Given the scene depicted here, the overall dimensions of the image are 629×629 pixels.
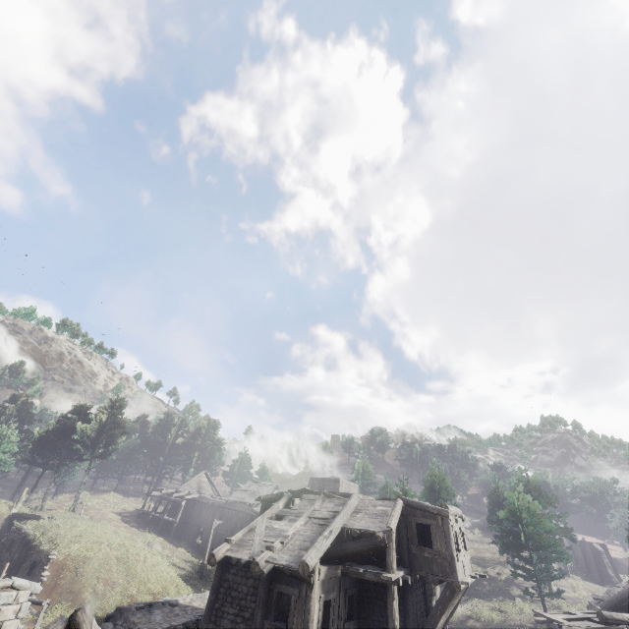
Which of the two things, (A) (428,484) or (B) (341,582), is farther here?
(A) (428,484)

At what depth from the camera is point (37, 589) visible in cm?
1284

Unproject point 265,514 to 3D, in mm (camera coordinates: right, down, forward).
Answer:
(-2668, 10970, 17250)

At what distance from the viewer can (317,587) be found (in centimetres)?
1279

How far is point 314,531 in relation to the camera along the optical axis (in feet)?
49.7

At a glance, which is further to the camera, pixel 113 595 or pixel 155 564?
pixel 155 564

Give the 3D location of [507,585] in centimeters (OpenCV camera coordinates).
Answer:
(2105, 2951, 3428)

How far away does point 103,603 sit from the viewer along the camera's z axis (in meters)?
20.6

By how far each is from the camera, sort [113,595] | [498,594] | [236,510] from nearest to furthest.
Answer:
[113,595], [498,594], [236,510]

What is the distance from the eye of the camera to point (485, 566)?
134 feet

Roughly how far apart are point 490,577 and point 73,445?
54.5 metres

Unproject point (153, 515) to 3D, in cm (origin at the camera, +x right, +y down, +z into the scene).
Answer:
(-2122, 2654, 4153)

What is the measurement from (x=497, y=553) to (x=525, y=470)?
20.0 metres

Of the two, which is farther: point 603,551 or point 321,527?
point 603,551

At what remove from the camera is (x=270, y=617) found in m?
12.7

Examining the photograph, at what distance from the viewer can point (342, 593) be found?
14156 mm

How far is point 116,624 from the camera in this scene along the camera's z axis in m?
18.3

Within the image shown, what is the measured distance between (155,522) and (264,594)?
4057cm

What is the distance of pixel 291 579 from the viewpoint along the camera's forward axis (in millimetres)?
13133

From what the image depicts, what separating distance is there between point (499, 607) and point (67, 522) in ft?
121

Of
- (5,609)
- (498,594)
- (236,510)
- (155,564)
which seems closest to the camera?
(5,609)

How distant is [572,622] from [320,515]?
13.1 meters

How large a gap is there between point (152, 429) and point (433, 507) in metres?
68.3
